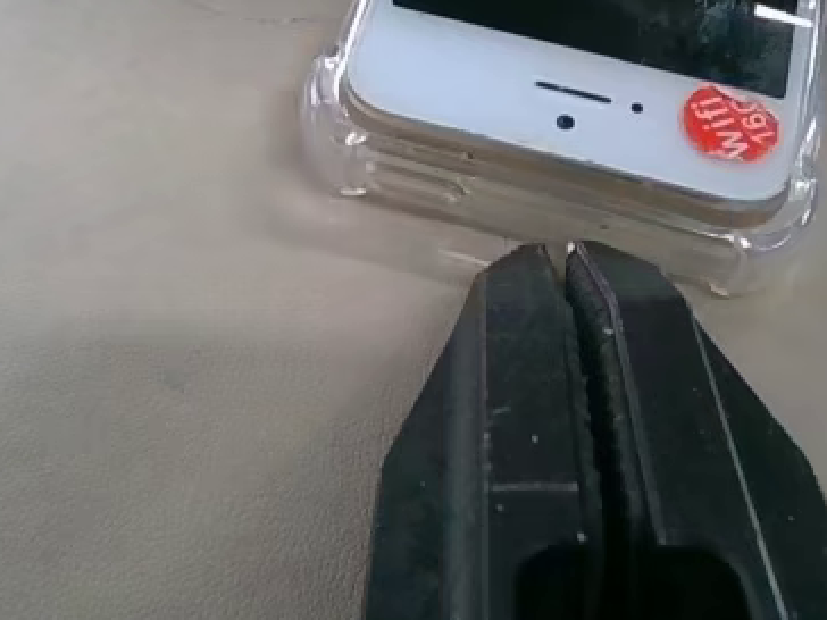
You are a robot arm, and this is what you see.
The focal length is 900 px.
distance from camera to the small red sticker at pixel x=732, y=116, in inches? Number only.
4.2
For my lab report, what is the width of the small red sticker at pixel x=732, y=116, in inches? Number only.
0.5
